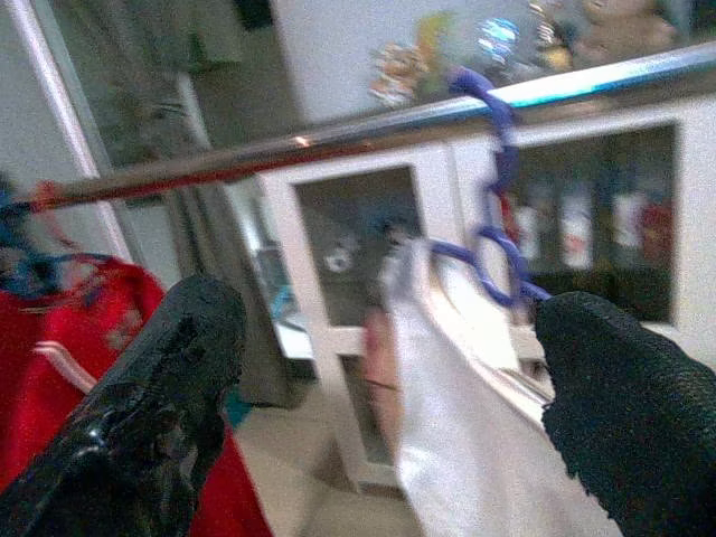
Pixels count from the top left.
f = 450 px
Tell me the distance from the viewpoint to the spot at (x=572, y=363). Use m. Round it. The distance between the lens and the spot at (x=572, y=363) is 0.09 m.
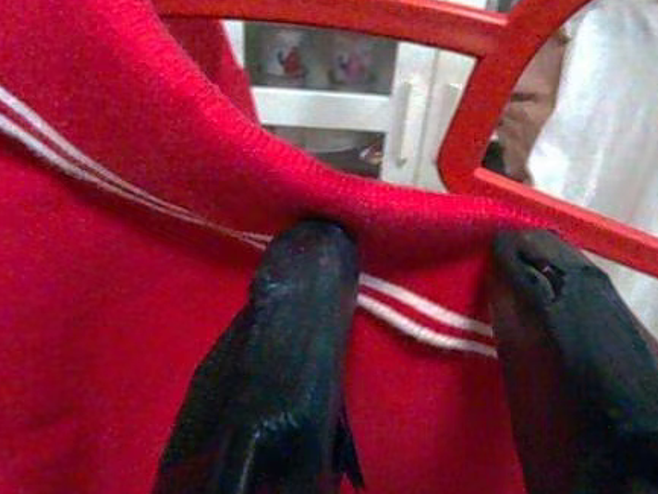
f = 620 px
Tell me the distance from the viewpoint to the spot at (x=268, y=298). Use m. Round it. The distance between the lens and the spot at (x=268, y=298) is 0.07 m.
